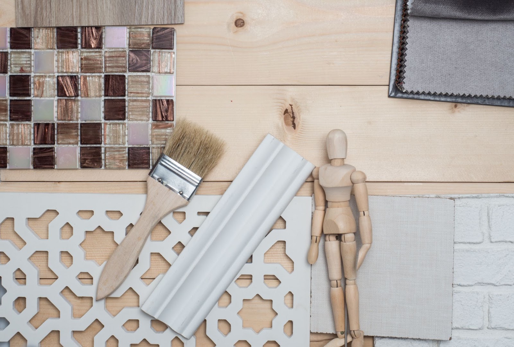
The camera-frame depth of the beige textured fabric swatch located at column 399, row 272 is 42.4 centimetres.
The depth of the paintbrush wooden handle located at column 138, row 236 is 41.3 centimetres.
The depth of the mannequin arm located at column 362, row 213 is 40.0 centimetres.
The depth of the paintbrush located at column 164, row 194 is 41.4 centimetres.
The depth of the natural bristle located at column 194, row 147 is 41.2 centimetres.
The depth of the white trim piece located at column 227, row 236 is 42.0 centimetres.
